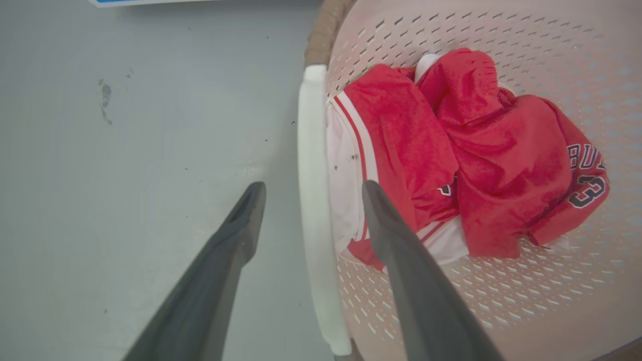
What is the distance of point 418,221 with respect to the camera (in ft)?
0.80

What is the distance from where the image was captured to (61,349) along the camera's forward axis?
0.26 meters

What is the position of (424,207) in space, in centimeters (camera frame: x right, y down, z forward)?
(10.4, 3.5, 24.5)

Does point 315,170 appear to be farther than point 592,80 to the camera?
No

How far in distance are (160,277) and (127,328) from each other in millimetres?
71

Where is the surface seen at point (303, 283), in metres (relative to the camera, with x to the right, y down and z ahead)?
(-0.019, 0.129, 0.285)

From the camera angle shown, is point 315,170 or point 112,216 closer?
point 315,170

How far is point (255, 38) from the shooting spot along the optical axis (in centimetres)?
26.4

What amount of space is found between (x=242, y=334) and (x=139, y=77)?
0.30 m

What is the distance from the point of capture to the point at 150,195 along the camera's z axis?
26.2cm

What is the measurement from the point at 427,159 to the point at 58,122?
37.9 centimetres

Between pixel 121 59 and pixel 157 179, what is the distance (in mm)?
132

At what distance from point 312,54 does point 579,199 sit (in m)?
0.28

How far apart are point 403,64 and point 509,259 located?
227 mm

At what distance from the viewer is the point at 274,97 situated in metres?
0.27

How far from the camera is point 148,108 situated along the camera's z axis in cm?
25.7

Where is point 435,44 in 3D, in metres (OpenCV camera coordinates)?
(0.102, -0.113, 0.214)

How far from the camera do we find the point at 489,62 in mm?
199

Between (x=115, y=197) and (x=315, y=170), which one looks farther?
(x=115, y=197)

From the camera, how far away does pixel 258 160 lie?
0.27 metres

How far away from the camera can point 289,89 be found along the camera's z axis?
27.0 centimetres
